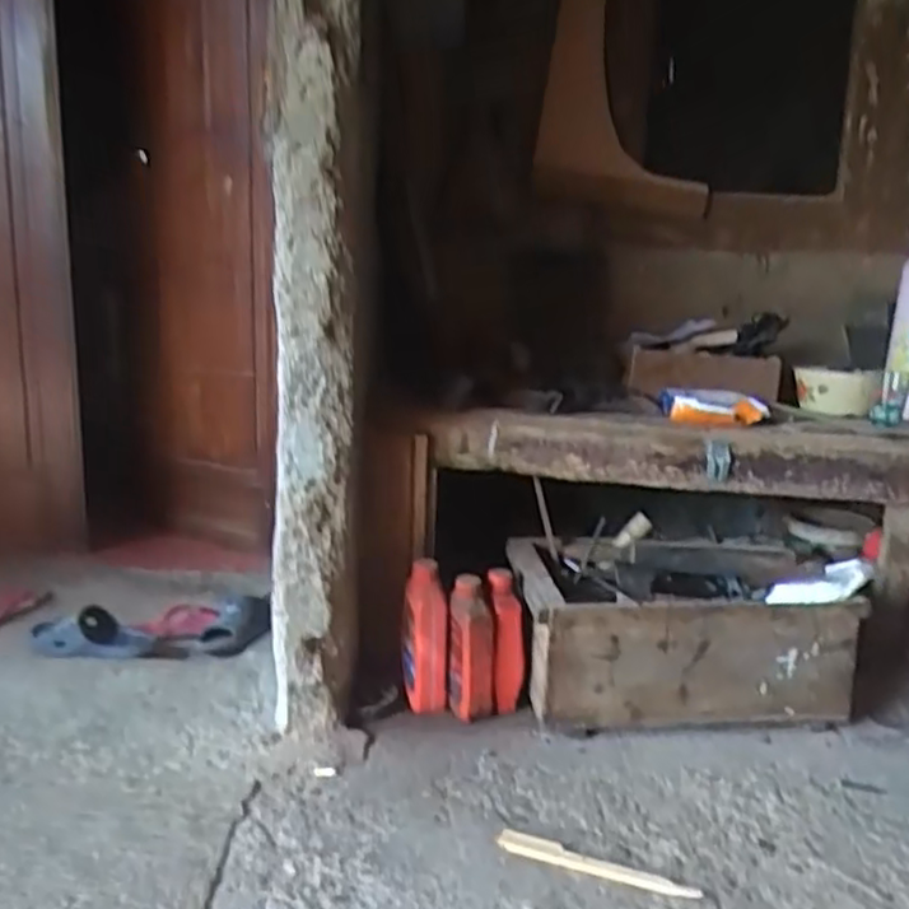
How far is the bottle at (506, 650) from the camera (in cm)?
140.3
